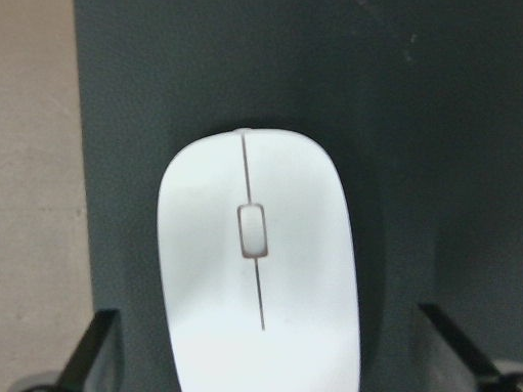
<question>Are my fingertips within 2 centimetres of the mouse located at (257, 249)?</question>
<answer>nope</answer>
